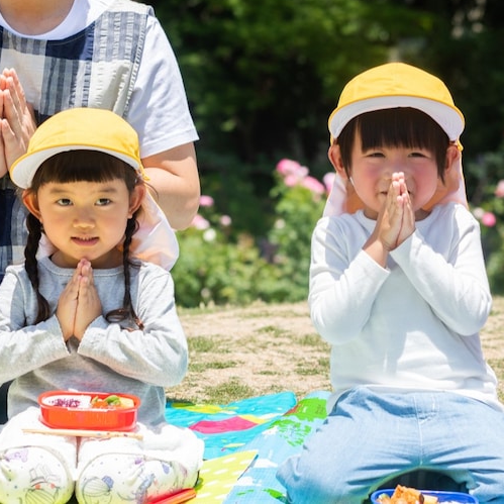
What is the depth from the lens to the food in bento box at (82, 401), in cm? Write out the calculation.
Opposite edges: (41, 401), (133, 401)
Actual span parallel to the image plane ≈ 21.6 cm
Span in pixels = 133 − 41 = 92 px
Focal length ≈ 1270 px
Depth = focal length × actual span ÷ span in pixels = 1270 × 21.6 ÷ 92 = 298.2 cm
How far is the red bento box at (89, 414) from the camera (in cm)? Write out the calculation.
Opposite edges: (39, 409), (137, 413)
Actual span parallel to the image plane ≈ 22.8 cm
Span in pixels = √((137 − 39)² + (413 − 409)²) = 98 px
Depth = focal length × actual span ÷ span in pixels = 1270 × 22.8 ÷ 98 = 295.5 cm
